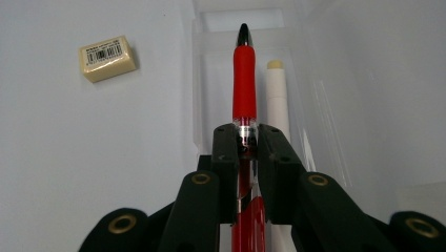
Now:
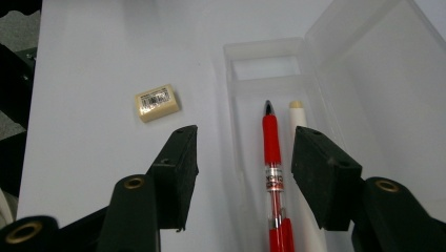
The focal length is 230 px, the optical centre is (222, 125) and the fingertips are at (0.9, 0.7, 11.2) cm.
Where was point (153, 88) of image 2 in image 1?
[103, 39]
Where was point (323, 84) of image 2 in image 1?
[309, 40]
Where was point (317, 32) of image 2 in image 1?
out of view
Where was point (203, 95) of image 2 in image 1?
[166, 51]
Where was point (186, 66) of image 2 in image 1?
[148, 17]
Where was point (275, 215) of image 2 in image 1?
[241, 195]
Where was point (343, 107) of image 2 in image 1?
[330, 67]
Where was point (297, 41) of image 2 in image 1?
out of view
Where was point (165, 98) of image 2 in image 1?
[117, 52]
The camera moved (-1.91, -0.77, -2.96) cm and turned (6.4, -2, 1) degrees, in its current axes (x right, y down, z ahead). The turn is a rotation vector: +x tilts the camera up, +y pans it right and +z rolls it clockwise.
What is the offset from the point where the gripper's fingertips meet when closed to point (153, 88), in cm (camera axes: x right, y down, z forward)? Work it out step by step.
In image 1: (103, 39)
Lens distortion: small
Corrected for the turn = (103, 39) rotated by (-6.4, 2, -1) degrees = (116, 70)
Disparity in x = 116 - 153 = -37 px
Pixels from centre = 116 - 222 = -106 px
Depth = (focal length * move right - pixels from centre * move ahead) / disparity = (230 * (-1.91) - (-106) * (-2.96)) / (-37) = (-439.3 - 313.76) / (-37) = -753.06 / (-37) = 20.4 cm
Right of the camera = (x - centre x) * depth / focal length = (153 - 222) * 20.4 / 230 = -6.1 cm
Down from the camera = (y - centre y) * depth / focal length = (88 - 125) * 20.4 / 230 = -3.3 cm
Offset = (right, down, depth) - fingertips = (-6.1, -3.3, 20.4) - (0.9, 0.7, 11.2) = (-7.0, -4.0, 9.2) cm
Between the fingers? no
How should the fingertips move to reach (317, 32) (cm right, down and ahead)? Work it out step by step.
In image 1: out of view, so can't triangulate
Depth: about 19.1 cm
Right of the camera: about 7.9 cm
Down from the camera: about -7.9 cm
Offset = (right, down, depth) - fingertips = (7.9, -7.9, 19.1) - (0.9, 0.7, 11.2) = (7.0, -8.6, 7.9) cm
Between the fingers? no
